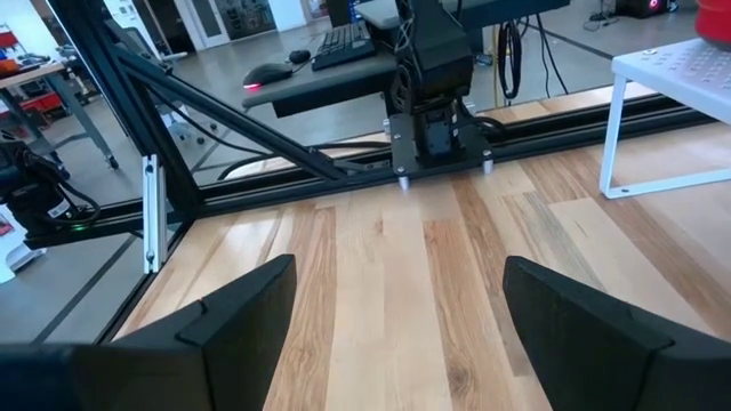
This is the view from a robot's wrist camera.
From the camera's viewpoint, the farther of point 342,243 and point 414,354 is point 342,243.
Between point 179,101 and point 208,357, the one closer to the camera is point 208,357.
Point 237,304 and point 400,348 are 232 millimetres apart.
Looking at point 400,348 and point 237,304, the one further back is point 400,348.
